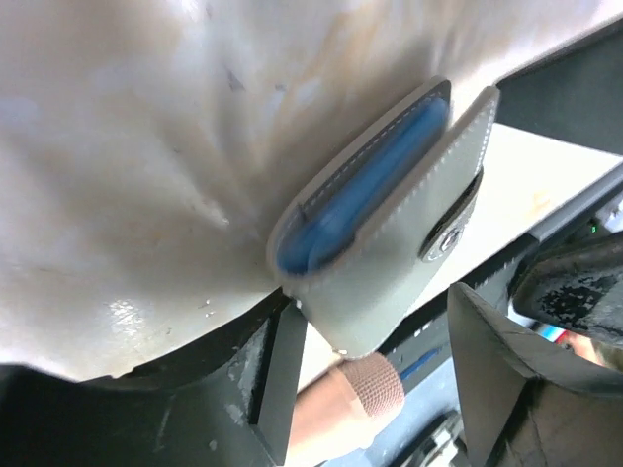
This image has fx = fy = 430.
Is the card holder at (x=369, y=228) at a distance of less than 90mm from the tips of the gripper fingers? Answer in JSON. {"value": true}
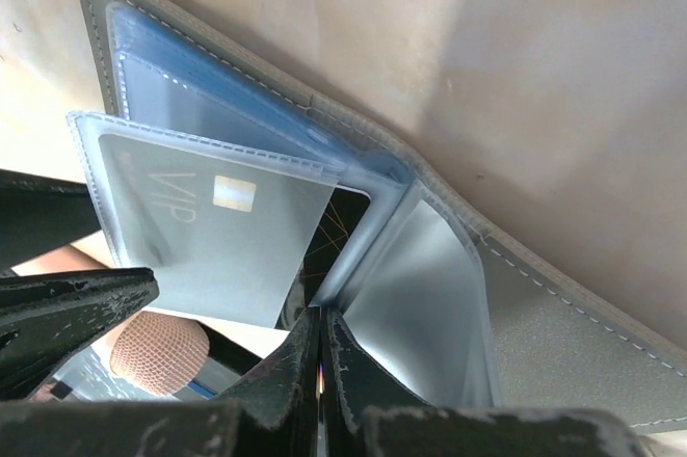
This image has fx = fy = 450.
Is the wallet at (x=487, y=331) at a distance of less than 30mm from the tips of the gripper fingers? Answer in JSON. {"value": false}
